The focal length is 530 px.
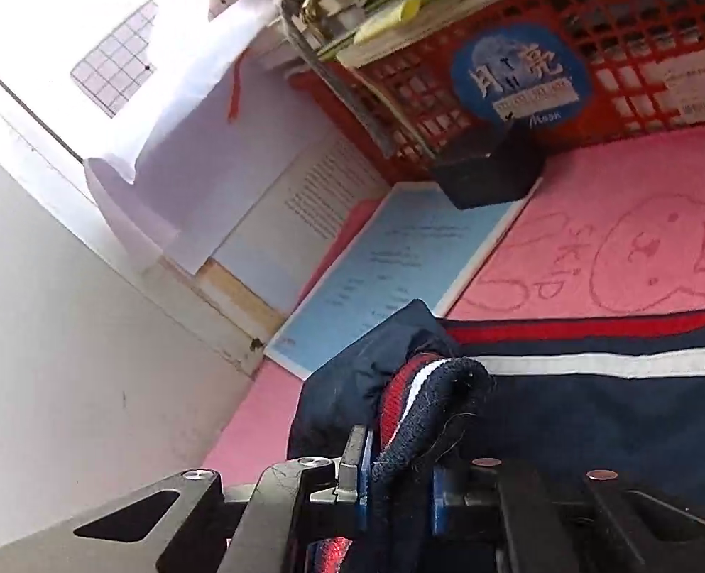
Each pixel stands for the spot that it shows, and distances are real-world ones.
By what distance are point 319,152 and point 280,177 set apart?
0.137 feet

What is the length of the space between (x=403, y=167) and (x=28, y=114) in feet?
1.017

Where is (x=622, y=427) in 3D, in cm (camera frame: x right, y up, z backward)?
(9.9, -5.1, -17.3)

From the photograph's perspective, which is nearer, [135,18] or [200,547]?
[200,547]

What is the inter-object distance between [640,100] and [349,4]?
18.1 cm

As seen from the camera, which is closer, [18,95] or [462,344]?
[462,344]

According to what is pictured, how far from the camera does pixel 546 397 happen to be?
0.683ft

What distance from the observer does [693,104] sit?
231mm

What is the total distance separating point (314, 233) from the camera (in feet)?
1.454

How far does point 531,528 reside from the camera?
0.069 metres

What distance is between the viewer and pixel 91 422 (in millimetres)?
349

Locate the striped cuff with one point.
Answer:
(425, 390)

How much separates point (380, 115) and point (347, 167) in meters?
0.063

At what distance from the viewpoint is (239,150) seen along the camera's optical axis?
409 mm

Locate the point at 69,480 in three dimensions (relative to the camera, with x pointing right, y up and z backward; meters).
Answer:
(-0.214, -0.139, -0.338)

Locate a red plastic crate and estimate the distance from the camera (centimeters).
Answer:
[640,28], 22.0 centimeters

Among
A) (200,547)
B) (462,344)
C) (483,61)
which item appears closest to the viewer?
(200,547)

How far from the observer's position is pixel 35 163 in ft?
1.078

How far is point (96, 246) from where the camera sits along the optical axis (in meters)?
0.353

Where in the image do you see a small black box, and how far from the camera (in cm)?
(485,170), 32.5 cm
